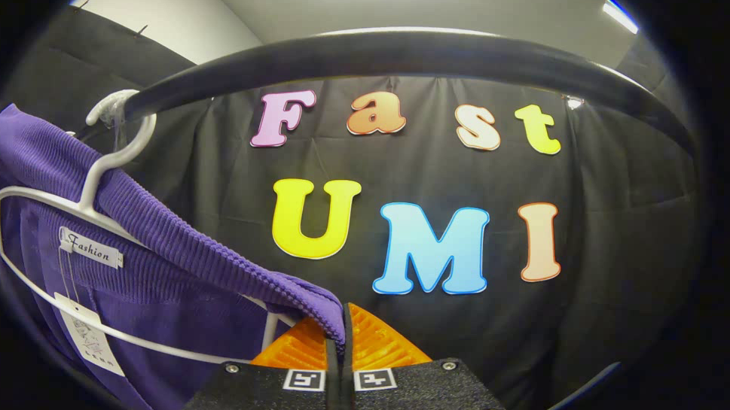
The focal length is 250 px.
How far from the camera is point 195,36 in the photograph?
92.8 centimetres

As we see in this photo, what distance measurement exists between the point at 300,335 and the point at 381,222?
67.9 cm

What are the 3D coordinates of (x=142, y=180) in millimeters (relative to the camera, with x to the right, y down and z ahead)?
(-875, -98, 649)

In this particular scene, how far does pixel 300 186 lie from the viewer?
0.835m

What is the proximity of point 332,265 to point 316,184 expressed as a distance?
1.065 feet

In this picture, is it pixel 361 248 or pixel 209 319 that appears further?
pixel 361 248

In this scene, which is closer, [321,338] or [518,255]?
[321,338]

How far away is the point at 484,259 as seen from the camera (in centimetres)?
70.8

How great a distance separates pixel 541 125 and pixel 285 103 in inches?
47.02

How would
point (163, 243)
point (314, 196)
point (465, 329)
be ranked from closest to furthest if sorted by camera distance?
point (163, 243)
point (465, 329)
point (314, 196)

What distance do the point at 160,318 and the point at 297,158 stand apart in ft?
2.763

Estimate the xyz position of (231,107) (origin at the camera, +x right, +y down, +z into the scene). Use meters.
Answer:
(-0.659, -0.557, 0.985)

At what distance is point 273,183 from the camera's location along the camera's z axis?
33.34 inches

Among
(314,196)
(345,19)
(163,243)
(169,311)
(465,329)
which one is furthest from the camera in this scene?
(345,19)

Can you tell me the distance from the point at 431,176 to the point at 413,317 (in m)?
0.525

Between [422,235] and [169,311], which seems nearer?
[169,311]

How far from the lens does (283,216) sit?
31.45 inches

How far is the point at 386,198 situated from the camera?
2.611ft

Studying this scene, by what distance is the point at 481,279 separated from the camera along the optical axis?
2.235 feet

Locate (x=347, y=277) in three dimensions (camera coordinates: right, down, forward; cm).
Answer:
(-4.9, 25.2, 71.0)

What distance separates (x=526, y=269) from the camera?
0.689m

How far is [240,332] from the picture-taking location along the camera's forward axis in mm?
122

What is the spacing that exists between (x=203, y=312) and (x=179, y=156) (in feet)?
3.529
